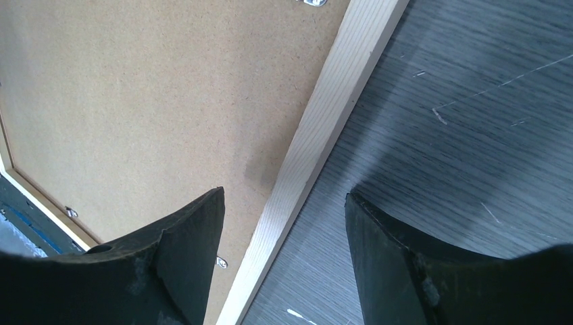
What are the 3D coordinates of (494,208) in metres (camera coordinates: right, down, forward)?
(0.086, 0.019, 0.121)

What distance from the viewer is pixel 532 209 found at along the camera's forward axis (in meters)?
0.114

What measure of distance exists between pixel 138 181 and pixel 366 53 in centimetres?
19.4

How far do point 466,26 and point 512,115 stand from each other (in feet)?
0.120

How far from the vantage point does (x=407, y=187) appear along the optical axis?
0.445 feet

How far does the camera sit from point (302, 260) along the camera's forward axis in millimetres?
188

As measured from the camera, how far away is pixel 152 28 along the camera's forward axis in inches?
6.72

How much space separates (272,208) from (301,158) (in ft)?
0.134

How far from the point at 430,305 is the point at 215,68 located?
0.480 feet

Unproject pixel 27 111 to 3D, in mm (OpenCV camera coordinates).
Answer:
(-247, -49, 273)

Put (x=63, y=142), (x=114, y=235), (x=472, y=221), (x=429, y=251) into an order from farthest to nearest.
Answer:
(x=114, y=235) → (x=63, y=142) → (x=472, y=221) → (x=429, y=251)

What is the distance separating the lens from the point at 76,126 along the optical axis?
0.243m

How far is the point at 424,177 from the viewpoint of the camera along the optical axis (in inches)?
5.12

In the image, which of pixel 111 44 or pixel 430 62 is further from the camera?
pixel 111 44

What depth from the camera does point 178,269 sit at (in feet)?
0.292

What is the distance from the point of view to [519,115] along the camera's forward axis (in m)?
0.105

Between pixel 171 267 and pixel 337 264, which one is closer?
pixel 171 267

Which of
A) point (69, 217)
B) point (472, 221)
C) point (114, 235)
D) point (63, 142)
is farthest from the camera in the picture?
point (69, 217)

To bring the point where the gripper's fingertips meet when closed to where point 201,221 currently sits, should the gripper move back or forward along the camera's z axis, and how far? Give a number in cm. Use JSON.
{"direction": "back", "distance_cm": 3.8}

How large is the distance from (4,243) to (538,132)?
2.485ft

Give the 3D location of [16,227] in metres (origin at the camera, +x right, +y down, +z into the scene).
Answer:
(-0.428, 0.100, 0.456)

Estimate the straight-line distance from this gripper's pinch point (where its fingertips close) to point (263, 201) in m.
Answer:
0.035

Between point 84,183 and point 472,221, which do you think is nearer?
point 472,221

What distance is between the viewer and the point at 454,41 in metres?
0.106

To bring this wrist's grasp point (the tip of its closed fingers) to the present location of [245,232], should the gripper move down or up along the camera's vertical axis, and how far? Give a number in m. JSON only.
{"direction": "down", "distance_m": 0.030}

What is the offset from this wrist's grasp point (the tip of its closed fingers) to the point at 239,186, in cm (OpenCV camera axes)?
(-2.8, -0.2, 3.6)

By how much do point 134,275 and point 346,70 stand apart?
0.107 metres
